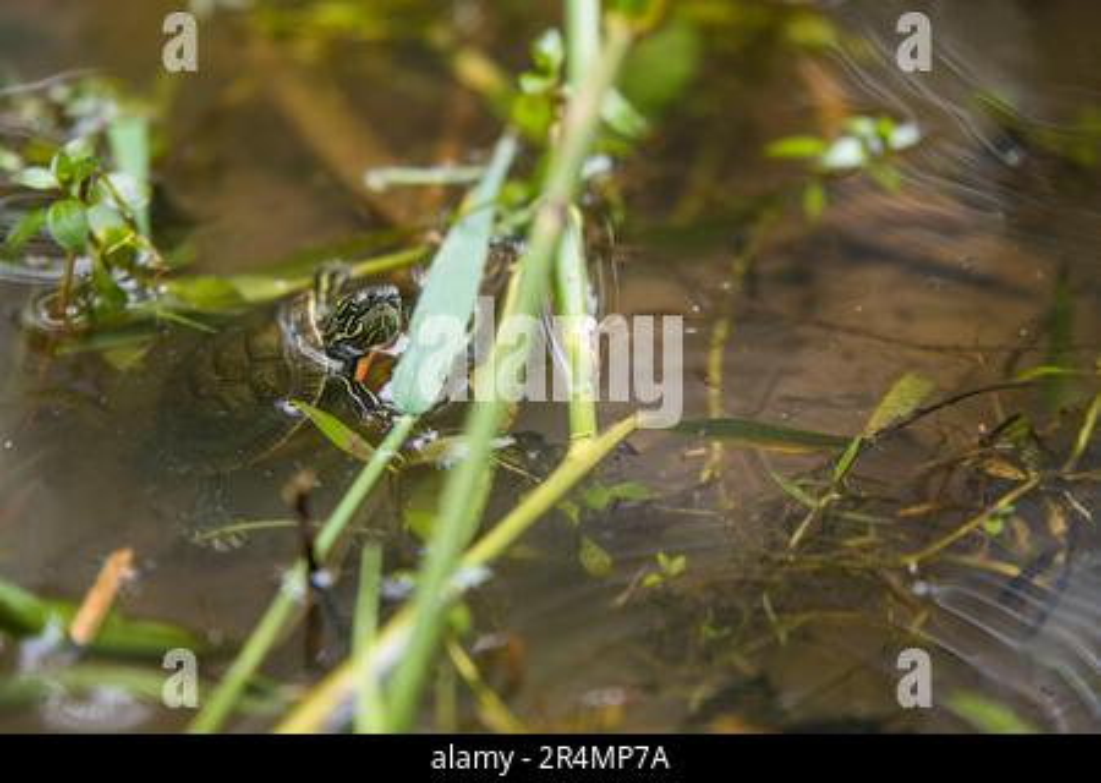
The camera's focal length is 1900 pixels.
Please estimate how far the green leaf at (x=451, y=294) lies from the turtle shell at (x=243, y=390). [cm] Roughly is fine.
About 9 centimeters, straight-line.
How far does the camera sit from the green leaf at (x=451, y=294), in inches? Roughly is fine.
About 30 inches.
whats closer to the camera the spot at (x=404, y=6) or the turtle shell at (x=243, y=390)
The nearer one is the turtle shell at (x=243, y=390).
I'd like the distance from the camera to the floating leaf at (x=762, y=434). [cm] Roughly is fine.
74 centimeters, roughly.
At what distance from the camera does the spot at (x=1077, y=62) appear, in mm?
Its depth is about 949 millimeters.
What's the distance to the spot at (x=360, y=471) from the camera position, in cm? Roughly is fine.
Around 73 centimeters.
